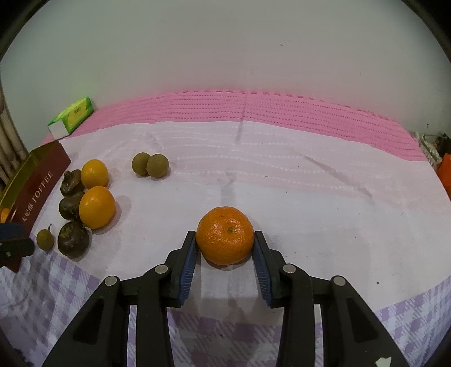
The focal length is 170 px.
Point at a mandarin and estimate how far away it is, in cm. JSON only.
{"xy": [225, 236], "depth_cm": 10.1}
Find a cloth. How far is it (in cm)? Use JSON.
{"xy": [282, 181], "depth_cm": 16.4}
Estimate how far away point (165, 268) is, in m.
0.08
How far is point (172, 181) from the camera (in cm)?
17.0
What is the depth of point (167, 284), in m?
0.07
